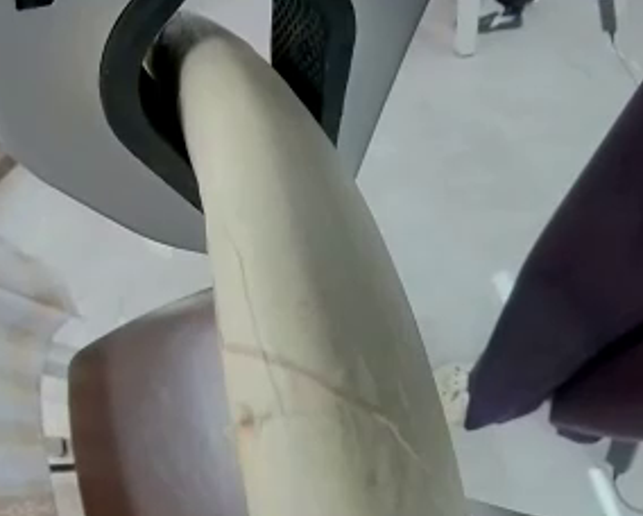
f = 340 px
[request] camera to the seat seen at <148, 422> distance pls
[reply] approximately 35.9 centimetres
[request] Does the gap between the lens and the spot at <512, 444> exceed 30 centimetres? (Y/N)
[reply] Y
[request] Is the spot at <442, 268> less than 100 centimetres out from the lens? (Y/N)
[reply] Y
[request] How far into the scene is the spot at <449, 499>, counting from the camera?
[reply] approximately 5.4 centimetres
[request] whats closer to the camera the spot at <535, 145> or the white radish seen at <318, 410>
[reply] the white radish seen at <318, 410>
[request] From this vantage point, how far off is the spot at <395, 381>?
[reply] approximately 6.0 centimetres
